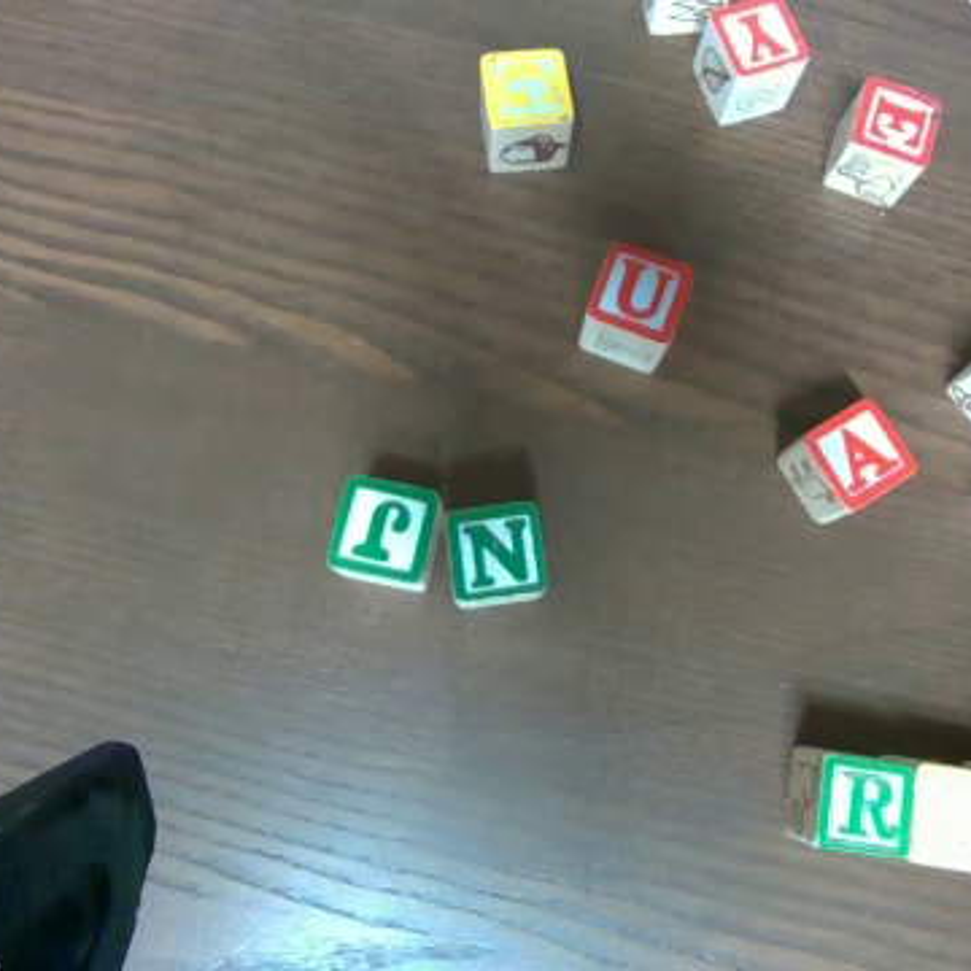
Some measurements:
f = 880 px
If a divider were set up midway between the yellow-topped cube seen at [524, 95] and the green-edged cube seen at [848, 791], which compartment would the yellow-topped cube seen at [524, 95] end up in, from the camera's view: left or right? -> left
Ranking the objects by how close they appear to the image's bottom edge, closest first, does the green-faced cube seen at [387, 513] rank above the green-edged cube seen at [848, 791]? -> no
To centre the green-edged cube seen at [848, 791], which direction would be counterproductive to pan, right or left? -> left
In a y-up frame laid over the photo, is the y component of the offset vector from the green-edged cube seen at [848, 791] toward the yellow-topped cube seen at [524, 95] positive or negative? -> positive
